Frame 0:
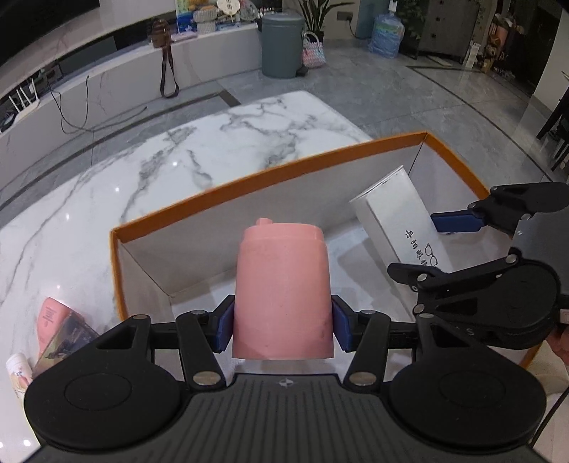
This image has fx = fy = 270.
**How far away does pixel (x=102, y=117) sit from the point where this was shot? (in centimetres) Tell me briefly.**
Depth: 114.2cm.

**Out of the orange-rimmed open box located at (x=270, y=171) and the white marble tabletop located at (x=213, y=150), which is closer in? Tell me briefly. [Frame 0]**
The orange-rimmed open box is nearer the lens.

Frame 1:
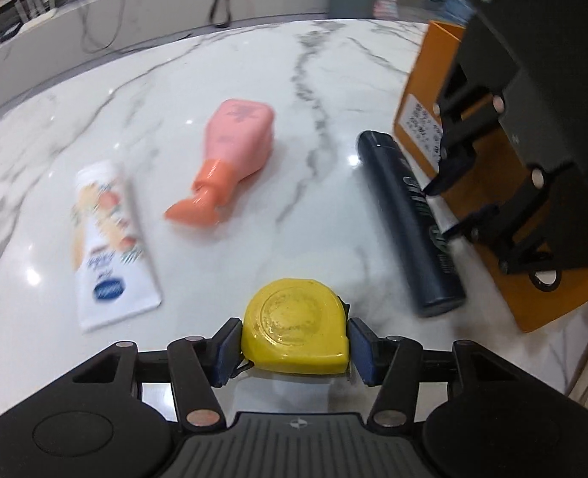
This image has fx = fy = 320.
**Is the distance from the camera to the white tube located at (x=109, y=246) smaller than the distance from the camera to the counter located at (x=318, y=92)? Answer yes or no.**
Yes

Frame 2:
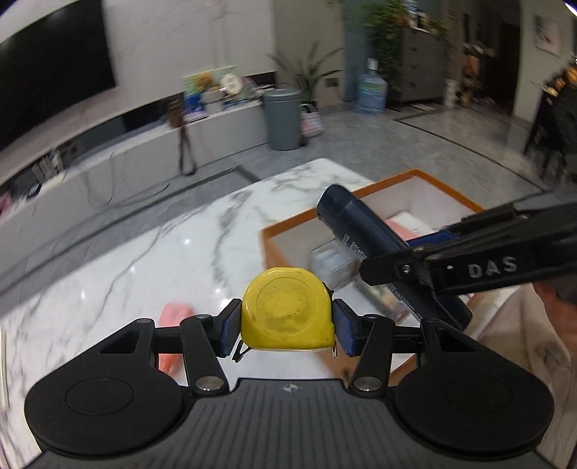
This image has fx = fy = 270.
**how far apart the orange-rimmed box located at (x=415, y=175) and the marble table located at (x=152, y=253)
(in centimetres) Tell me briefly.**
Around 50.3cm.

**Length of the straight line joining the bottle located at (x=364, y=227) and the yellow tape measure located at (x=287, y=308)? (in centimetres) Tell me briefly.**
It comes to 7.3cm.

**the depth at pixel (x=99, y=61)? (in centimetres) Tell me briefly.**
Looks like 101.7cm.

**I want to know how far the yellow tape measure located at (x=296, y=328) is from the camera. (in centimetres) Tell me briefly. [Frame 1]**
It's 13.4cm away.

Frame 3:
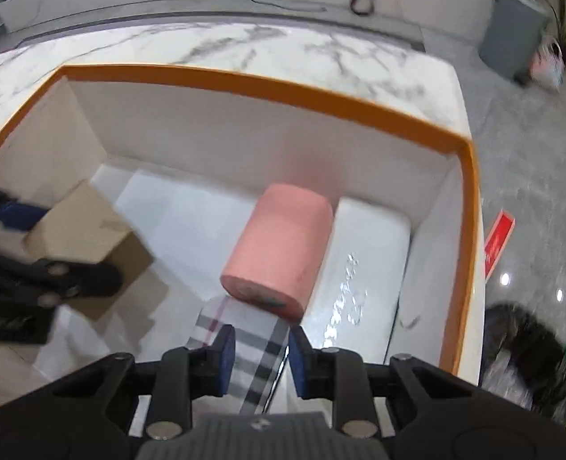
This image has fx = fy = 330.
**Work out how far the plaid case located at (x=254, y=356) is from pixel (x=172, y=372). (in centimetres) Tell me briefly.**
roughly 12.0cm

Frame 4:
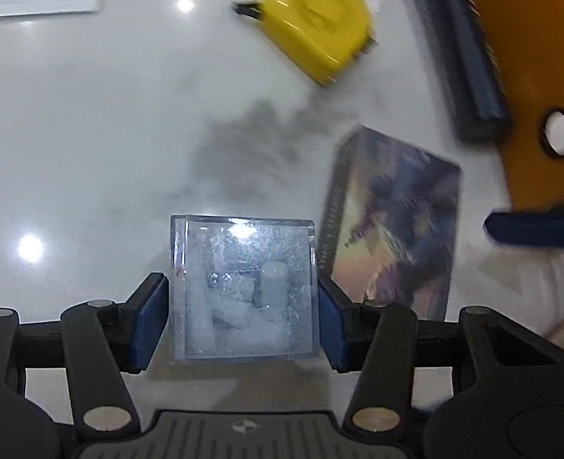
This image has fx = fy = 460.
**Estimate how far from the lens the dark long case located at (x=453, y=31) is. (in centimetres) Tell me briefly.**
Close to 21.6cm.

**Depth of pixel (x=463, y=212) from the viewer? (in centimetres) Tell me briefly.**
About 22.9cm.

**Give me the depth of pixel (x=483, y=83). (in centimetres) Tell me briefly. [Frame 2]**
Approximately 327.5cm.

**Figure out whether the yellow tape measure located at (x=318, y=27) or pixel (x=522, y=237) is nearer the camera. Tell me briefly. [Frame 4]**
Pixel (x=522, y=237) is nearer.

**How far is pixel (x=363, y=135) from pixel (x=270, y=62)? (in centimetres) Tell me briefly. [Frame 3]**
25.3cm or so.

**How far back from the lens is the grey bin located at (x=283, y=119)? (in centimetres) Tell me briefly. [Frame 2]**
About 162.9cm.

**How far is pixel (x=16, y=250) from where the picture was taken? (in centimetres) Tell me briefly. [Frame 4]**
Its depth is about 16.4cm.

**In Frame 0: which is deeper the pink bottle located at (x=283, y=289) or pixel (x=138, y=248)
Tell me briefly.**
It would be pixel (x=138, y=248).

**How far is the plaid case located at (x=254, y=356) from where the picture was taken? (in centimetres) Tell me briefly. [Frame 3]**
I'd estimate 19.0cm.

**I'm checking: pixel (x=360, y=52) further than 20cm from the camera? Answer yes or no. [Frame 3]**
Yes

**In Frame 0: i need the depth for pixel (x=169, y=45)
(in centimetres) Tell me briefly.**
The camera is 107.6cm from pixel (x=169, y=45).

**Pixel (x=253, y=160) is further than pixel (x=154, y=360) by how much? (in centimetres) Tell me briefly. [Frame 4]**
by 3.0cm

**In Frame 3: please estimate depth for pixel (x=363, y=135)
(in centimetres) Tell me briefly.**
The depth is 18.2cm.

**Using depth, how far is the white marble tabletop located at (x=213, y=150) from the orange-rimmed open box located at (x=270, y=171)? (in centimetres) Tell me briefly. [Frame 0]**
~23.0cm

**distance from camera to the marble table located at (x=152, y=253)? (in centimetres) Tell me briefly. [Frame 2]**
That's 47.3cm.

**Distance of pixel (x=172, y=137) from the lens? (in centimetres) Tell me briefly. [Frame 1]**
Depth: 25.4cm.

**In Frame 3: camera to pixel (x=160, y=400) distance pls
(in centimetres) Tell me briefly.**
The depth is 6.3cm.

